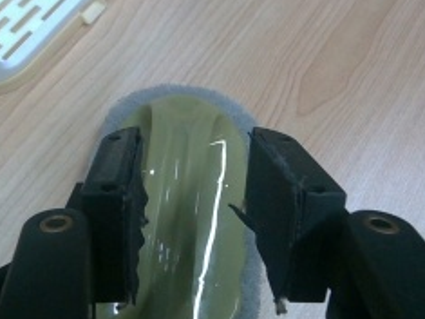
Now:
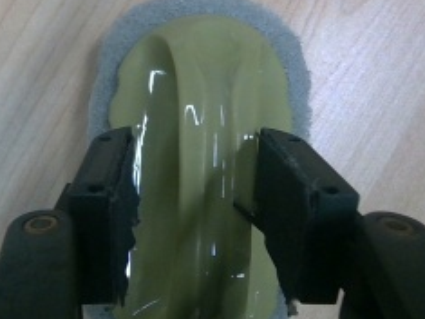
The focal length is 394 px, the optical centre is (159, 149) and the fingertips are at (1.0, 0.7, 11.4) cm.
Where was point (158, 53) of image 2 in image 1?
[145, 118]
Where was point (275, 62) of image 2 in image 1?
[236, 135]
